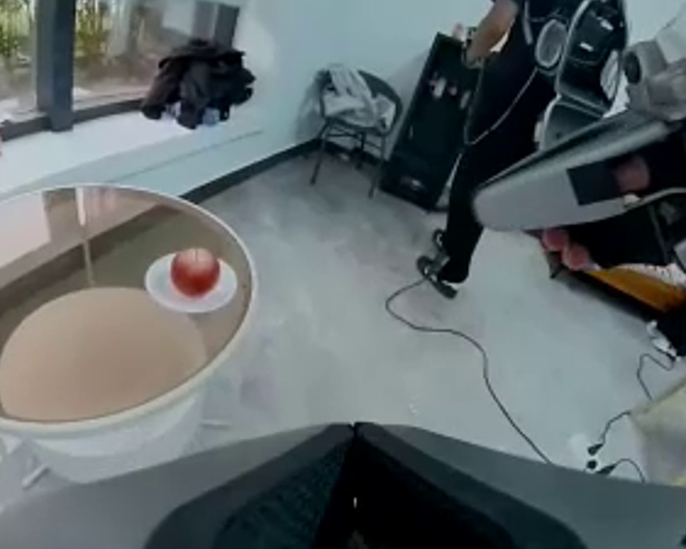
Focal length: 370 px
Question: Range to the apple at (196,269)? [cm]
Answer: It's about 58.8 centimetres away.

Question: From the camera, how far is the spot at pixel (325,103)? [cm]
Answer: Depth: 222.6 centimetres.

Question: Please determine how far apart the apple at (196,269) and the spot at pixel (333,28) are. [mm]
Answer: approx 2231 millimetres

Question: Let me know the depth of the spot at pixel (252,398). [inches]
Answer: The depth is 40.7 inches.

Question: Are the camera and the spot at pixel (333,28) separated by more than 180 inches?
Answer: no

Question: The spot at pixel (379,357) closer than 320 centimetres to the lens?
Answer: yes

